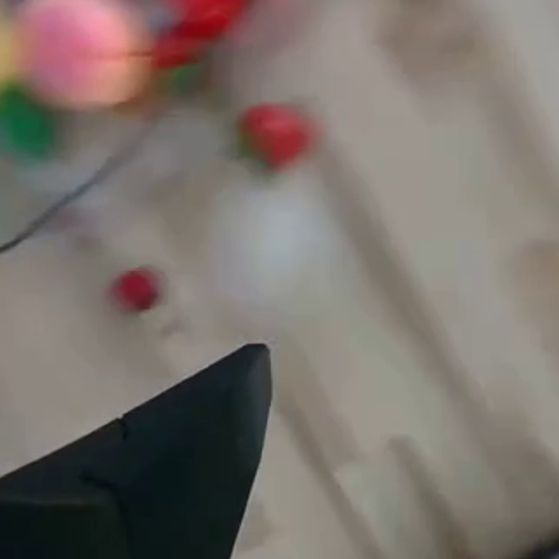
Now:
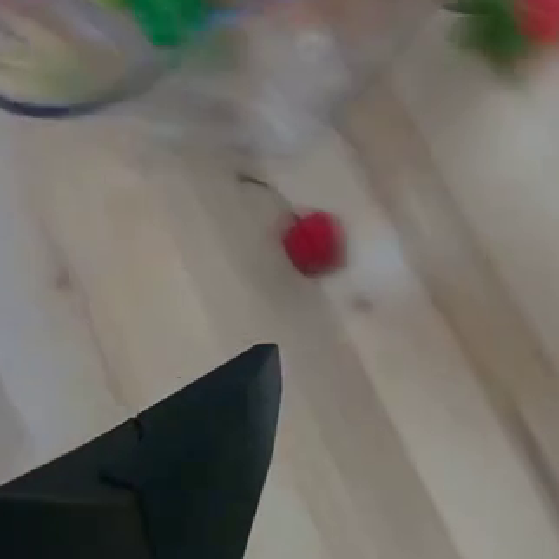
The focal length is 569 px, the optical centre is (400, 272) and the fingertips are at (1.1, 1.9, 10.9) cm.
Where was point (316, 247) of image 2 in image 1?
[144, 292]
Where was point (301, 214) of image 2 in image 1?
[131, 267]
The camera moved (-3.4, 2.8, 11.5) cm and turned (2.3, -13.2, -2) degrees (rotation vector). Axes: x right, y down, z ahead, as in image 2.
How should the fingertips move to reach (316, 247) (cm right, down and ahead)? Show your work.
In image 1: (144, 292)
Lens distortion: small
With the camera's turn undone = (144, 292) rotated by (-2.3, 13.2, 2) degrees = (288, 307)
Disparity in y = 307 - 247 = 60 px
Pixels from centre = 307 - 272 = 35 px
Depth = (focal length * move down - pixels from centre * move ahead) / disparity = (569 * 2.8 - 35 * 11.5) / 60 = (1593.2 - 402.5) / 60 = 1190.7 / 60 = 19.8 cm
Right of the camera = (x - centre x) * depth / focal length = (316 - 400) * 19.8 / 569 = -2.9 cm
Down from the camera = (y - centre y) * depth / focal length = (247 - 272) * 19.8 / 569 = -0.9 cm
Offset = (right, down, depth) - fingertips = (-2.9, -0.9, 19.8) - (1.1, 1.9, 10.9) = (-4.0, -2.8, 8.9) cm
Between the fingers? no
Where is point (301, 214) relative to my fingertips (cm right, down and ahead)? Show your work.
In image 1: (131, 267)
Lens distortion: small
With the camera's turn undone = (131, 267) rotated by (-2.3, 13.2, 2) degrees = (278, 283)
Disparity in y = 283 - 214 = 69 px
Pixels from centre = 283 - 272 = 11 px
Depth = (focal length * move down - pixels from centre * move ahead) / disparity = (569 * 2.8 - 11 * 11.5) / 69 = (1593.2 - 126.5) / 69 = 1466.7 / 69 = 21.3 cm
Right of the camera = (x - centre x) * depth / focal length = (301 - 400) * 21.3 / 569 = -3.7 cm
Down from the camera = (y - centre y) * depth / focal length = (214 - 272) * 21.3 / 569 = -2.2 cm
Offset = (right, down, depth) - fingertips = (-3.7, -2.2, 21.3) - (1.1, 1.9, 10.9) = (-4.8, -4.1, 10.4) cm
Between the fingers? no
